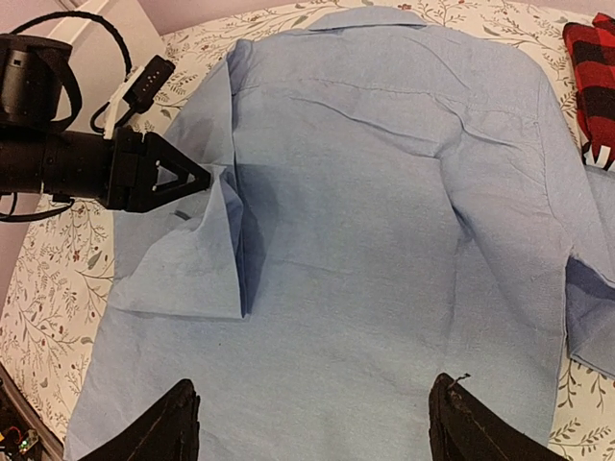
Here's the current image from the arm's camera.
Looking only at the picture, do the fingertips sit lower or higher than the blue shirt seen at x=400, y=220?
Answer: lower
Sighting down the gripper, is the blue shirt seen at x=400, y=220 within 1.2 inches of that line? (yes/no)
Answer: no
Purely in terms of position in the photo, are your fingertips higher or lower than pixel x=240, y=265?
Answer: lower
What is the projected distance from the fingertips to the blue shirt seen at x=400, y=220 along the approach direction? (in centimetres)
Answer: roughly 15.7 centimetres
